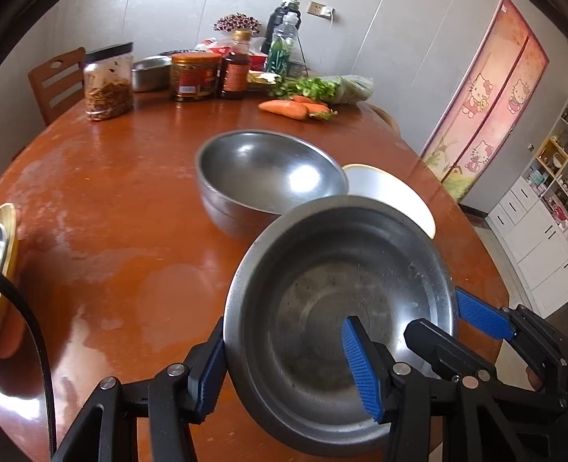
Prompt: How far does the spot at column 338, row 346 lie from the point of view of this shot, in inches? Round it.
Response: 5 in

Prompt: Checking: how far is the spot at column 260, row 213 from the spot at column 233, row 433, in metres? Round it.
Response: 0.13 m

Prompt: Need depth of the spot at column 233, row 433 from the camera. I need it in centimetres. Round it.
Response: 10 cm

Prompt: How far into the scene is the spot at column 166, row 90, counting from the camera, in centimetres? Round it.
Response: 44 cm

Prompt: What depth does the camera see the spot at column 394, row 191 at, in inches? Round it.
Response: 10 in

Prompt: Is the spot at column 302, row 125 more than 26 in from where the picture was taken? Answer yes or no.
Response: No

